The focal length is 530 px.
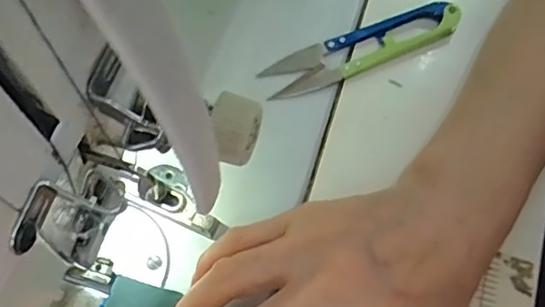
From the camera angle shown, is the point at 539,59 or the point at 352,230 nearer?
the point at 352,230

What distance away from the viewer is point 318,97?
295 mm

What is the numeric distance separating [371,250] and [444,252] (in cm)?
3.1

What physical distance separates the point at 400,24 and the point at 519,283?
0.156 metres

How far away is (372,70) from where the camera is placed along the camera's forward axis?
11.77 inches

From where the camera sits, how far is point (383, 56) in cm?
29.9

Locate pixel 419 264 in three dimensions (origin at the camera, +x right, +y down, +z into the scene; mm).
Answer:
(57, 43, 203)

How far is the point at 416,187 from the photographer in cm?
22.9

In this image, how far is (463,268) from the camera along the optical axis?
209 mm

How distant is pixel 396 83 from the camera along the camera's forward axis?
29.9cm

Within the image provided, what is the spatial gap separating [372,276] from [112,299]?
124mm

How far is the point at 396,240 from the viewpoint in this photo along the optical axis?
0.207 m

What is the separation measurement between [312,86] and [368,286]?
13.7cm

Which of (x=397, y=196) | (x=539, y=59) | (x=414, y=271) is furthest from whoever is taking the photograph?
(x=539, y=59)

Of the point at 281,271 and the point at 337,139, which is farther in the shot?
the point at 337,139

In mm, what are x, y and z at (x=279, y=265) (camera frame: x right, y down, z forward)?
(3, 45, 210)

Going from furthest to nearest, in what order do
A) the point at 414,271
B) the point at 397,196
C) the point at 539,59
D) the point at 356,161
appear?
the point at 356,161
the point at 539,59
the point at 397,196
the point at 414,271

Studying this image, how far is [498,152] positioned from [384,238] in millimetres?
71

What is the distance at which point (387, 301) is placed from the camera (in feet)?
0.626

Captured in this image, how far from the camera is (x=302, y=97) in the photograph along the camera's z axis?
29.6 cm

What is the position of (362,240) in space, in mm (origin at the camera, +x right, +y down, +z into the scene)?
(35, 34, 203)

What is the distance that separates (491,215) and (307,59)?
0.135m

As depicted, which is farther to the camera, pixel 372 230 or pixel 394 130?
pixel 394 130
